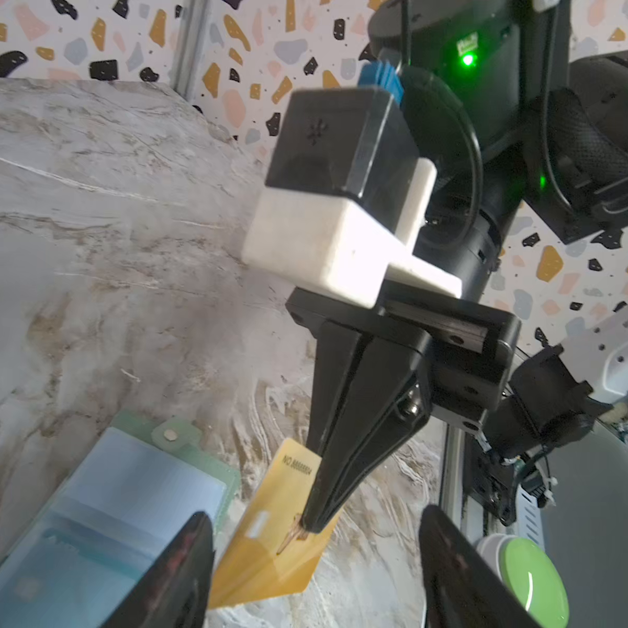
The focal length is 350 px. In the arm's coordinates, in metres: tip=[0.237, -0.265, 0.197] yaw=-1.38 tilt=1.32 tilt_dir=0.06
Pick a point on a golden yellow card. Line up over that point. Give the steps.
Golden yellow card: at (271, 559)
Where the gripper would land: (252, 583)
Gap right in the image ≈ 0.007 m
Gap up in the image ≈ 0.008 m
Image right, in the arm's axes = (cos(yaw), sin(yaw)) = (cos(-1.38), sin(-1.38)) = (0.190, -0.982)
Image up, in the arm's axes = (-sin(yaw), cos(yaw)) = (0.982, 0.190)
Move = gap right × image right + gap up × image up = 0.007 × (0.190, -0.982) + 0.008 × (0.982, 0.190) = (0.009, -0.005) m
New position = tip + move = (0.237, -0.265) + (0.009, -0.005) = (0.246, -0.270) m
Distance to move = √(0.009² + (-0.005)²) = 0.010 m
Lined up already (within 0.02 m)? 0.010 < 0.02, so yes
